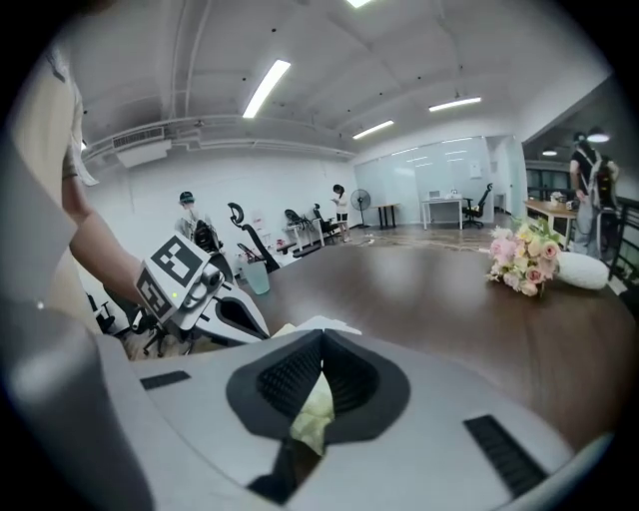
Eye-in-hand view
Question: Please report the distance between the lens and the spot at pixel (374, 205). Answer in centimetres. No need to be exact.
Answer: 508 cm from the camera.

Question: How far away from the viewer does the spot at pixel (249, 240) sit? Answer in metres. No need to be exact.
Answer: Looks like 3.17 m.

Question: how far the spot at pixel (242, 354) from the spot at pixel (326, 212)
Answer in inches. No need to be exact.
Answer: I get 190 in.

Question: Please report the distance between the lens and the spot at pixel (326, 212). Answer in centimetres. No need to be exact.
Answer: Maybe 467 cm.

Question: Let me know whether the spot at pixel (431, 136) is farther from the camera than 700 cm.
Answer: nope

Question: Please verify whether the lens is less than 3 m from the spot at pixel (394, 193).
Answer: nope

